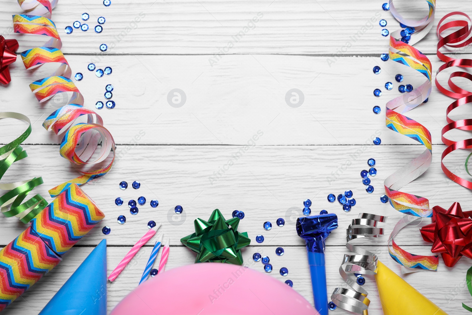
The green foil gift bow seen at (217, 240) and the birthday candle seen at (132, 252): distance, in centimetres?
7.3cm
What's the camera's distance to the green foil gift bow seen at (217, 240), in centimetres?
33.7cm
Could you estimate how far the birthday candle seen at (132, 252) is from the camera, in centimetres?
35.5cm
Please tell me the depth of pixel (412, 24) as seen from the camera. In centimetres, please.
38.2cm
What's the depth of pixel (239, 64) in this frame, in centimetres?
38.1cm
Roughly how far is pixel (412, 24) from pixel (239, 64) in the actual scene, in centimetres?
15.4cm
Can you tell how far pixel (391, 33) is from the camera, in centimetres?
38.1cm
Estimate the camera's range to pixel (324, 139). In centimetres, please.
37.2cm
